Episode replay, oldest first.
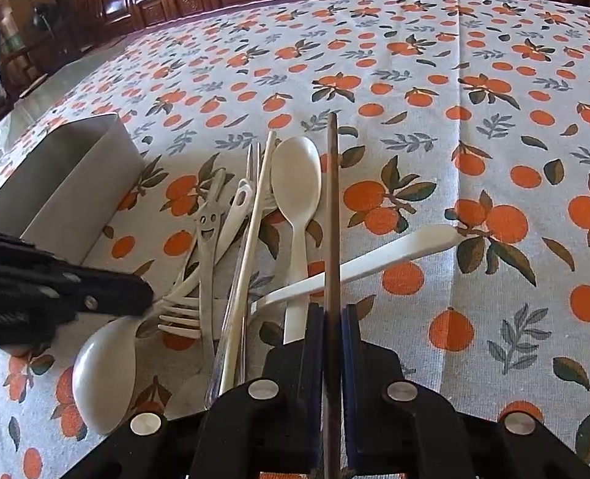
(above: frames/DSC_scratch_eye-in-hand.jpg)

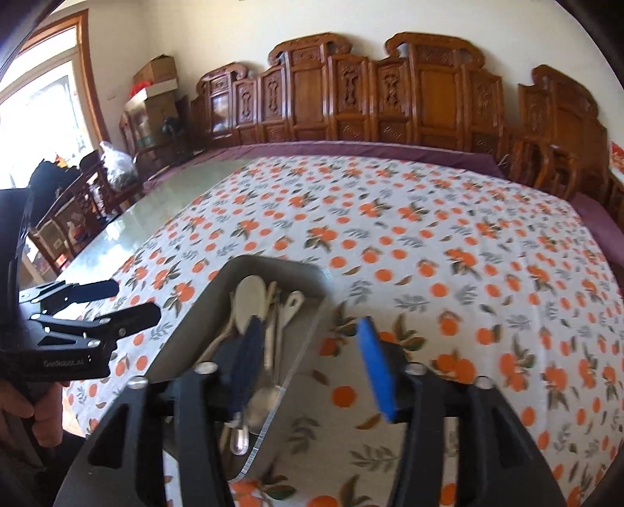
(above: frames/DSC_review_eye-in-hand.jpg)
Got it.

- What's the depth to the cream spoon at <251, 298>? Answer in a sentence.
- The depth of the cream spoon at <251, 298> is 241 mm.
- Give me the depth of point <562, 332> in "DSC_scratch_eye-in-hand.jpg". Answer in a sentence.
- The scene depth at point <562, 332> in "DSC_scratch_eye-in-hand.jpg" is 136 mm.
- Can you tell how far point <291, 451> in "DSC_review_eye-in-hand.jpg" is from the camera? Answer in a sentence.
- The scene depth at point <291, 451> in "DSC_review_eye-in-hand.jpg" is 151 mm.
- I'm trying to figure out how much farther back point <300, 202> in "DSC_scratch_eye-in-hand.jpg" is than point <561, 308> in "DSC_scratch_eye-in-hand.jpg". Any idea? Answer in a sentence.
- Subtracting the depth of point <561, 308> in "DSC_scratch_eye-in-hand.jpg" from that of point <300, 202> in "DSC_scratch_eye-in-hand.jpg" gives 83 mm.
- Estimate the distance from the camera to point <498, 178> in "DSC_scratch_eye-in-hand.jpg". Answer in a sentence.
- Seen from the camera, point <498, 178> in "DSC_scratch_eye-in-hand.jpg" lies at a depth of 205 mm.
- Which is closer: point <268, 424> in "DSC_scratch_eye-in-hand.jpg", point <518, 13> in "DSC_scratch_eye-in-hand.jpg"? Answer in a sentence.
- Of point <268, 424> in "DSC_scratch_eye-in-hand.jpg" and point <518, 13> in "DSC_scratch_eye-in-hand.jpg", the one in front from the camera's view is point <268, 424> in "DSC_scratch_eye-in-hand.jpg".
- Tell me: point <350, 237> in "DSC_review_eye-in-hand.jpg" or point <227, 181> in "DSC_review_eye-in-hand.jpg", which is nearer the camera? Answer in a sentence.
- Comparing point <350, 237> in "DSC_review_eye-in-hand.jpg" with point <227, 181> in "DSC_review_eye-in-hand.jpg", the nearer to the camera is point <350, 237> in "DSC_review_eye-in-hand.jpg".
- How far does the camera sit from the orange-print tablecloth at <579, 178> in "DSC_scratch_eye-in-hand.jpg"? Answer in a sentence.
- From the lens, the orange-print tablecloth at <579, 178> in "DSC_scratch_eye-in-hand.jpg" is about 187 mm away.
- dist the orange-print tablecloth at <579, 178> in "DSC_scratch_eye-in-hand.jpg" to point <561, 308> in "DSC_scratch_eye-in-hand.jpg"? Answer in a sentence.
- The distance from the orange-print tablecloth at <579, 178> in "DSC_scratch_eye-in-hand.jpg" to point <561, 308> in "DSC_scratch_eye-in-hand.jpg" is 100 mm.
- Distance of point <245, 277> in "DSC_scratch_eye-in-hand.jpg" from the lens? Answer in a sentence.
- Measured from the camera, point <245, 277> in "DSC_scratch_eye-in-hand.jpg" is 189 mm away.
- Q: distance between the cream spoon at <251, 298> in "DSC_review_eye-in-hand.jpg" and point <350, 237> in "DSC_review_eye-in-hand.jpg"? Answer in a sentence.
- From the cream spoon at <251, 298> in "DSC_review_eye-in-hand.jpg" to point <350, 237> in "DSC_review_eye-in-hand.jpg" it is 173 mm.
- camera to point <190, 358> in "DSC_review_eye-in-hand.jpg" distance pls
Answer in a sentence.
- Along the camera's viewing axis, point <190, 358> in "DSC_review_eye-in-hand.jpg" is 206 mm out.
